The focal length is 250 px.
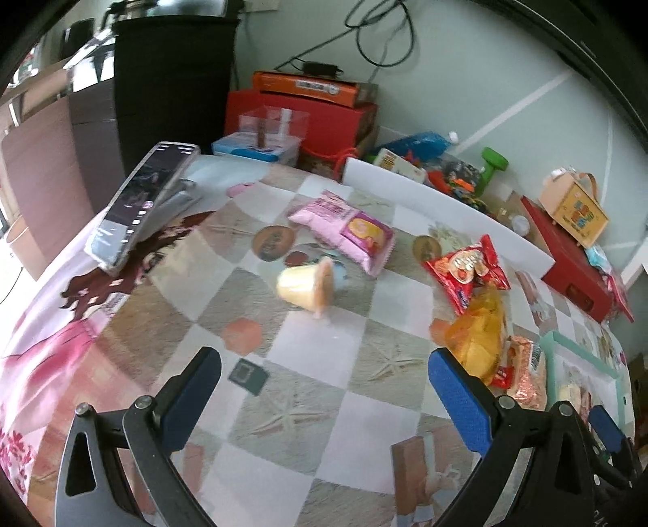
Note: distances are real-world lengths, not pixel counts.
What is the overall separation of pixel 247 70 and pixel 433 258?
0.702 m

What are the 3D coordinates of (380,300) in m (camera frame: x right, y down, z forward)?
(0.051, 0.019, 0.219)

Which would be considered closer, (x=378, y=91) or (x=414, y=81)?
(x=414, y=81)

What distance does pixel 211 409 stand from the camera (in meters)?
0.135

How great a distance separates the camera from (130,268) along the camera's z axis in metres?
0.187

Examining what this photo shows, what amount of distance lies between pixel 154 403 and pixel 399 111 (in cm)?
67.5

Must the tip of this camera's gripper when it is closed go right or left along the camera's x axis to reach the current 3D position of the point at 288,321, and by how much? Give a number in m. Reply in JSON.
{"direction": "left", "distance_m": 0.026}

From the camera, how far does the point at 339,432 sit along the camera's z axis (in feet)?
0.463

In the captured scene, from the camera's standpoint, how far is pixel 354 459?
5.12 inches

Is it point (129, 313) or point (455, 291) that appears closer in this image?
point (129, 313)

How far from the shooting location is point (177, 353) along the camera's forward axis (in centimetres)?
15.1

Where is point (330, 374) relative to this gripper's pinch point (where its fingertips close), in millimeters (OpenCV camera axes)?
(6, 33, 37)

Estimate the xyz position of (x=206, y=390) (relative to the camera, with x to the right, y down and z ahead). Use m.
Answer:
(-0.047, 0.045, 0.086)

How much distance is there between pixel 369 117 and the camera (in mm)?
462

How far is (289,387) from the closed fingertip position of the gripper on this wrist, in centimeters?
5.1

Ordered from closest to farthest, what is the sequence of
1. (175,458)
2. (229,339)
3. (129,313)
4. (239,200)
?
(175,458)
(129,313)
(229,339)
(239,200)

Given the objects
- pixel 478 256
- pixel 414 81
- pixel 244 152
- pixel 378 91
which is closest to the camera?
pixel 478 256

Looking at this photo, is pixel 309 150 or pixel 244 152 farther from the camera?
pixel 309 150

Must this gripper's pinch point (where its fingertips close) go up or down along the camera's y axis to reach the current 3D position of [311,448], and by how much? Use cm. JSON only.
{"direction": "down", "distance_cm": 7.2}

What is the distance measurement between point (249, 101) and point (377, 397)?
0.554 m

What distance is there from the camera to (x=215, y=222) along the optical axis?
0.219m

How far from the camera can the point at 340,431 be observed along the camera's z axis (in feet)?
0.465

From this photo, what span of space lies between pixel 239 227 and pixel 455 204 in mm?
294

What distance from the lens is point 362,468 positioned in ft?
0.414

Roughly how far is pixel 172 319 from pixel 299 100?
444 mm

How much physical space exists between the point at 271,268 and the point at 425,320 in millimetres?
148

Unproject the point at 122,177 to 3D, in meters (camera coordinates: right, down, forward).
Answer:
(-0.353, -0.179, 0.306)
